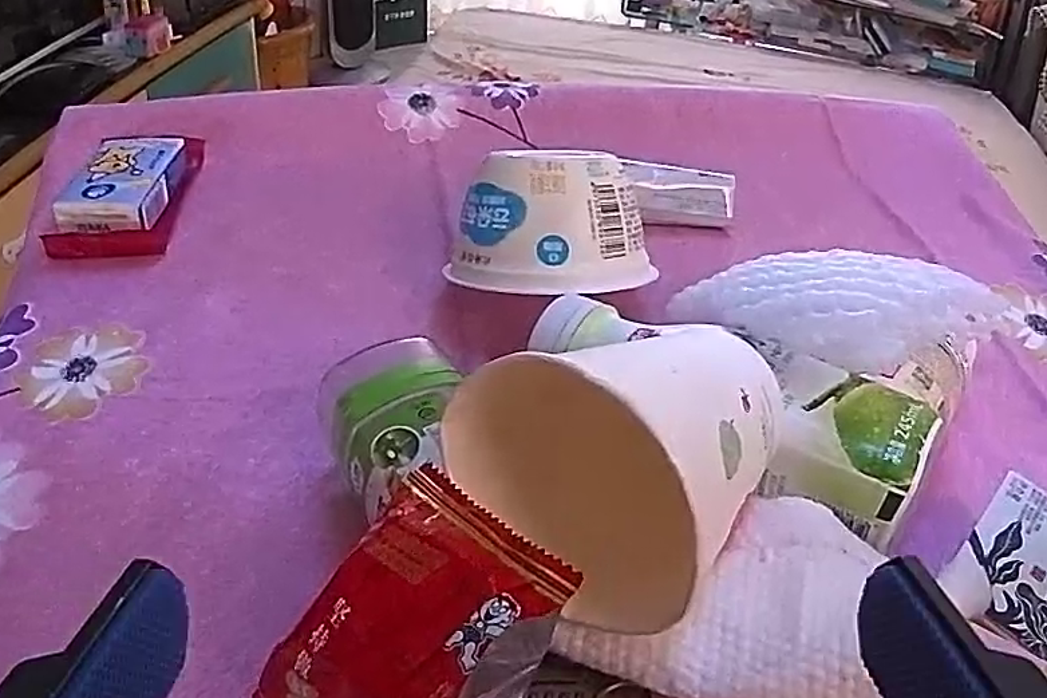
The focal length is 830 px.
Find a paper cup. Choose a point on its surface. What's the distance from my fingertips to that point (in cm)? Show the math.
Where the fingertips would meet: at (508, 560), depth ≈ 13.1 cm
Paper cup: at (625, 456), depth ≈ 18.2 cm
Ahead = object depth − fingertip depth = 18.2 − 13.1 = 5.1 cm
Right of the fingertips ≈ 2.6 cm
Down from the fingertips ≈ -1.0 cm
Distance = √(ahead² + right² + down²) = √(5.1² + 2.6² + (-1.0)²) = 5.8 cm
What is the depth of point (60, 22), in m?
1.624
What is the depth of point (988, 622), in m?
0.210
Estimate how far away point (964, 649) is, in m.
0.080
